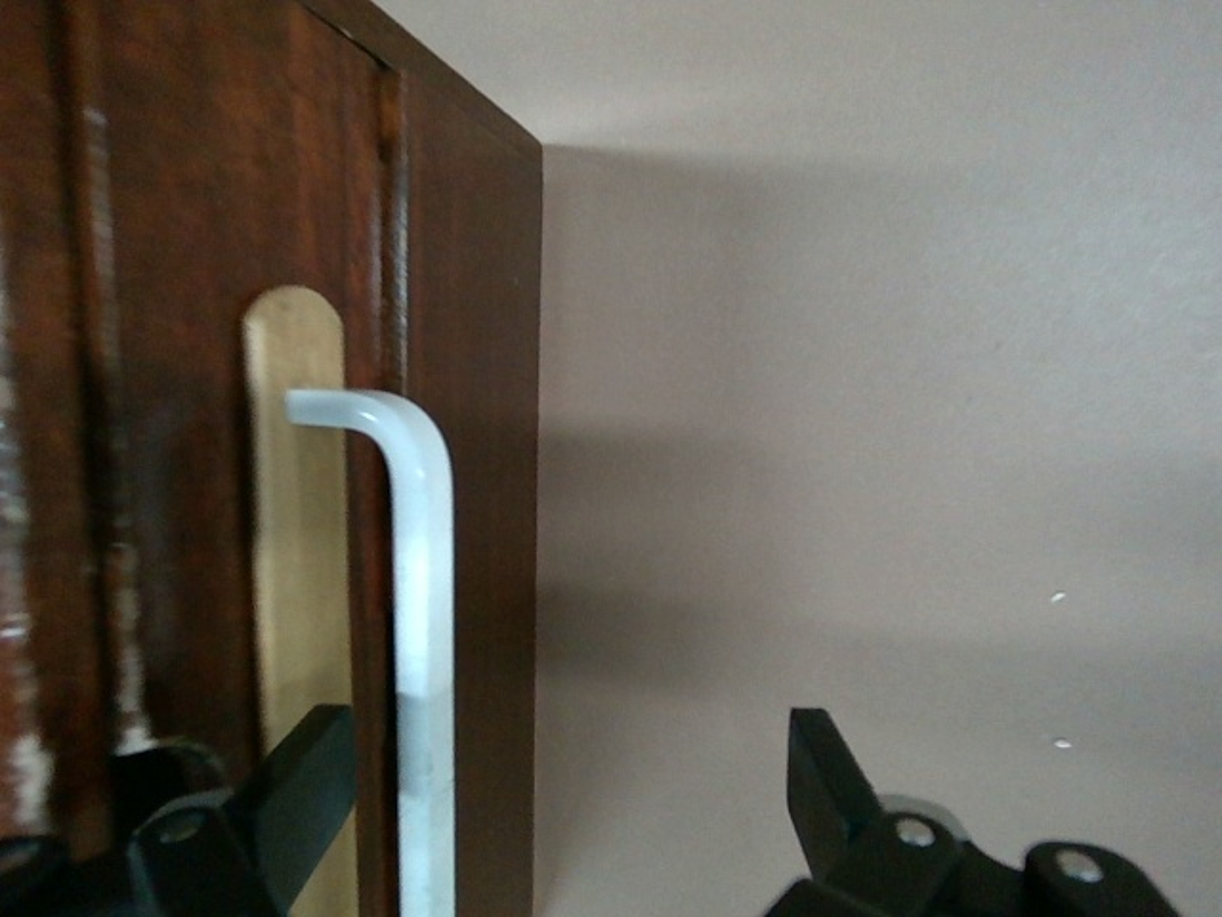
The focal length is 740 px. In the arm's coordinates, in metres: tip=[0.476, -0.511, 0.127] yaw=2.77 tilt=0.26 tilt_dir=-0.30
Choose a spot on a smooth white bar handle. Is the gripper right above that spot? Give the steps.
Smooth white bar handle: pixel (409, 440)
Where the gripper would land: (678, 586)
Offset right in the picture ≈ -0.024 m
Offset up in the picture ≈ 0.070 m
Picture right, in the arm's axes = (cos(yaw), sin(yaw)) = (cos(2.77), sin(2.77)) = (-0.932, 0.363)
Picture up, in the arm's axes = (-sin(yaw), cos(yaw)) = (-0.363, -0.932)
Move = offset right × picture right + offset up × picture up = -0.024 × (-0.932, 0.363) + 0.070 × (-0.363, -0.932) = (-0.003, -0.074) m
Goal = tip + move = (0.476, -0.511) + (-0.003, -0.074) = (0.473, -0.585) m
Length of the move = √((-0.003)² + (-0.074)²) = 0.074 m
Lined up (within 0.02 m)? 0.074 ≥ 0.02, so no
